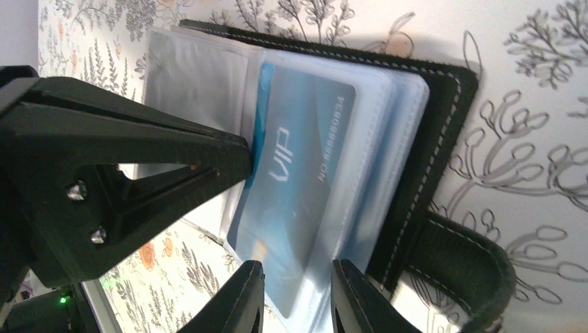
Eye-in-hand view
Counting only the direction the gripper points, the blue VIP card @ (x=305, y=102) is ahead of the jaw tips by 28 millimeters.
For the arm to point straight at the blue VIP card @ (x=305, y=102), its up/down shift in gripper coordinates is 49 millimeters up.
